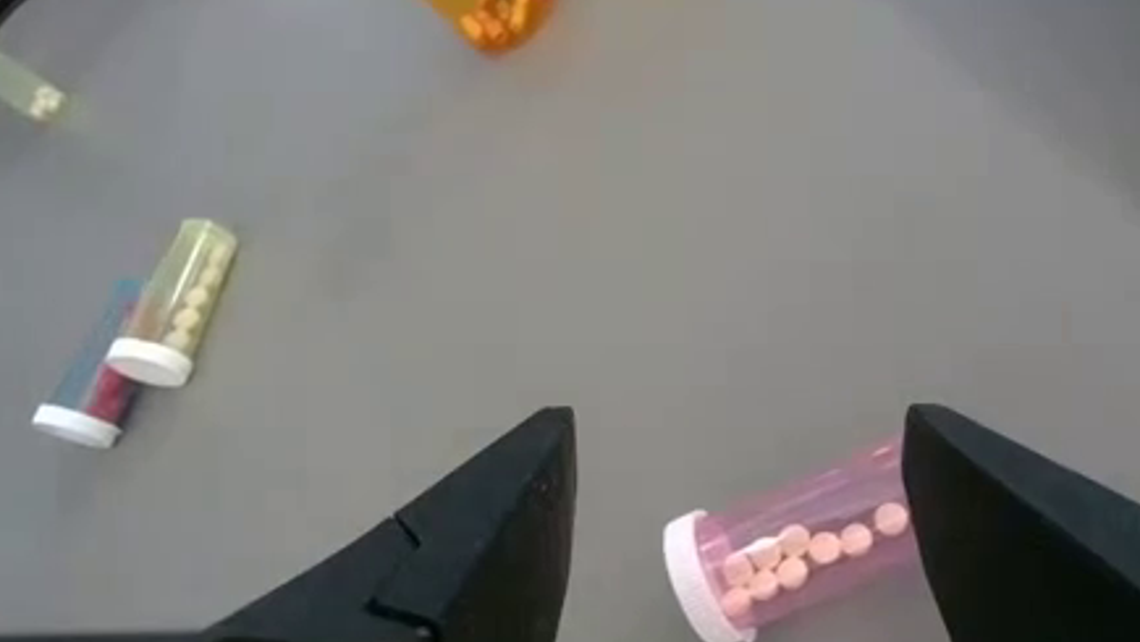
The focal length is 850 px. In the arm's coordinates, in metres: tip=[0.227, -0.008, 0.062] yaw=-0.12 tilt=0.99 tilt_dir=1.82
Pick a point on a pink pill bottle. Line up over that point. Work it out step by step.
Pink pill bottle: at (782, 548)
Spot straight below the gripper: (931, 584)
Offset right in the picture ≈ -0.025 m
Offset up in the picture ≈ 0.006 m
Picture right, in the arm's axes = (cos(yaw), sin(yaw)) = (cos(-0.12), sin(-0.12)) = (0.993, -0.120)
Picture up, in the arm's axes = (-sin(yaw), cos(yaw)) = (0.120, 0.993)
Move = offset right · picture right + offset up · picture up = -0.025 · (0.993, -0.120) + 0.006 · (0.120, 0.993) = (-0.024, 0.009) m
Goal = tip + move = (0.227, -0.008) + (-0.024, 0.009) = (0.203, 0.001) m
Length of the move = √((-0.024)² + 0.009²) = 0.026 m
Lined up already (within 0.02 m)? 0.026 ≥ 0.02, so no
